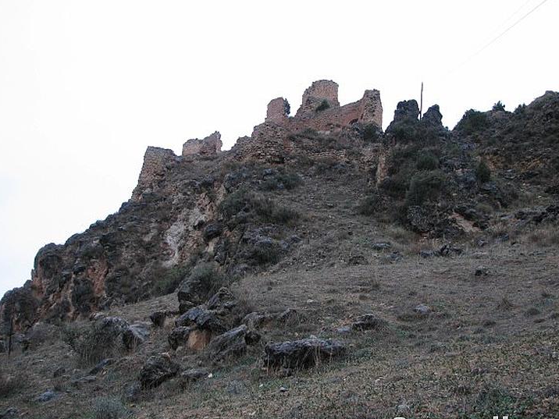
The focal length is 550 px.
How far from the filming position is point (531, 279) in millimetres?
9675

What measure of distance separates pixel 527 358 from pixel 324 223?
11.4 metres

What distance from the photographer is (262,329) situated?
8.93 meters

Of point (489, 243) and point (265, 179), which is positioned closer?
point (489, 243)

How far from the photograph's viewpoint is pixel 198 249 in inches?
757

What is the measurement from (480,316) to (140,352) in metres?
5.89

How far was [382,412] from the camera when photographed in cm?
471

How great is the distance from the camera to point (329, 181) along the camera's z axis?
21359 mm

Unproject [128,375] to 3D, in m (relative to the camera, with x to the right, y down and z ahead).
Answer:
(-2.45, 2.69, 8.91)

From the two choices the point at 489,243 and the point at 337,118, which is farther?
the point at 337,118

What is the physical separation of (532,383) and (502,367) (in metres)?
0.66

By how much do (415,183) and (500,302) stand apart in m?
8.24

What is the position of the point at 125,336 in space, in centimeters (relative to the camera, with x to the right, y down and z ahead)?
(-299, 247, 1068)

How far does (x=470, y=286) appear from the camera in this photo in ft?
32.8

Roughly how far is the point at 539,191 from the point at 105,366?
521 inches

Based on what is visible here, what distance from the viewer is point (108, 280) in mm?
20894

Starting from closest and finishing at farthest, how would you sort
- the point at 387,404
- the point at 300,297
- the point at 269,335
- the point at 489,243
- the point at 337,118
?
the point at 387,404
the point at 269,335
the point at 300,297
the point at 489,243
the point at 337,118

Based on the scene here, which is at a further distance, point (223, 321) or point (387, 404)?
point (223, 321)

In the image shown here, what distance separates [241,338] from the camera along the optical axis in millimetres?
8476

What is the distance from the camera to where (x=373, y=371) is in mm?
6321

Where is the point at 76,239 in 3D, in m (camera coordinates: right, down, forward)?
(-9.14, 1.34, 24.93)

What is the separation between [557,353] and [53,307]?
19976 mm

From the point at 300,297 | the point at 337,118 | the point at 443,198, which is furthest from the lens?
the point at 337,118
